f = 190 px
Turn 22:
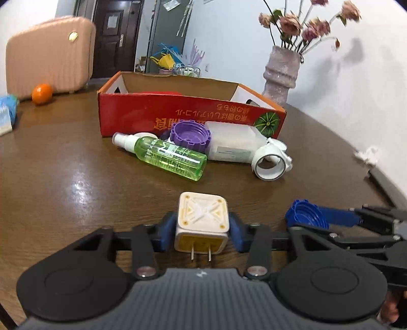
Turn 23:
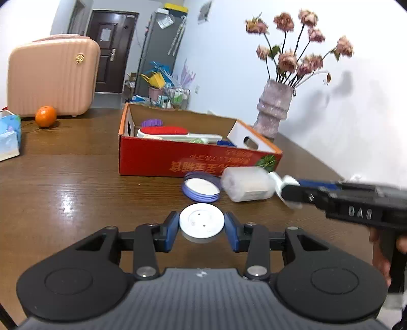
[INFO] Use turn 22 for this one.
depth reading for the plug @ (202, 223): 13.0 centimeters
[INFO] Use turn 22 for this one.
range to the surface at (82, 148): 23.3 centimeters
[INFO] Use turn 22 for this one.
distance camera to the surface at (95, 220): 15.1 centimeters
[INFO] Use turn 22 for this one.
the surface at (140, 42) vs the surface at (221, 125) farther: the surface at (140, 42)
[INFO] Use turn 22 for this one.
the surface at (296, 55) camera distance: 54.2 centimeters
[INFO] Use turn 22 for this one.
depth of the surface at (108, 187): 18.8 centimeters
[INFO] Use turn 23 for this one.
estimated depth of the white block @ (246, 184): 30.2 centimeters
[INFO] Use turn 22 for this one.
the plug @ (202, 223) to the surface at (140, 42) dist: 481.1 centimeters
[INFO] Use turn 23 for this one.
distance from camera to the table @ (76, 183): 24.8 centimeters
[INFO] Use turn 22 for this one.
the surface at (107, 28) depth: 304.8 centimeters
